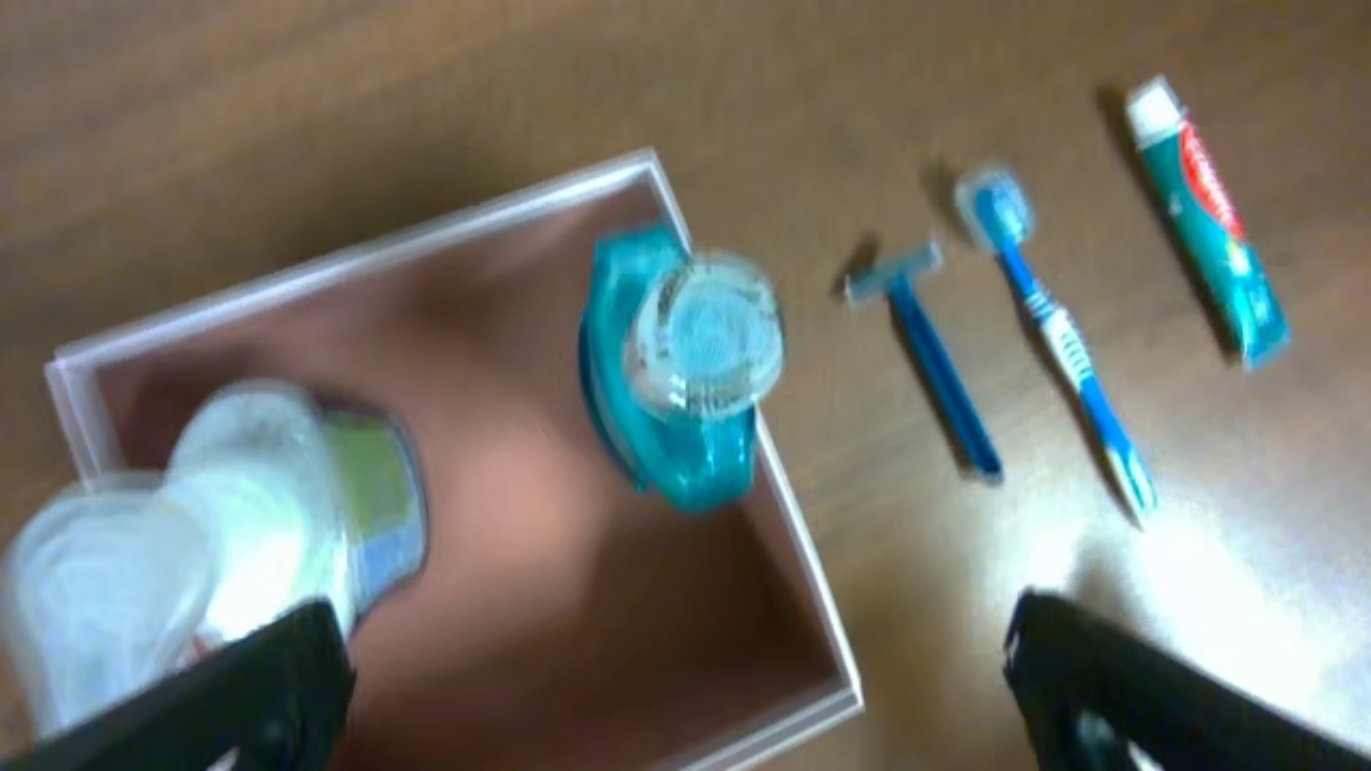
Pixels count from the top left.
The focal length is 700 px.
Input: Of the two sideways gaps around the toothpaste tube, is the gap to the left border the larger one?
Output: Yes
Input: To get the toothpaste tube more centred, should the arm rotate the camera a bit left?
Output: No
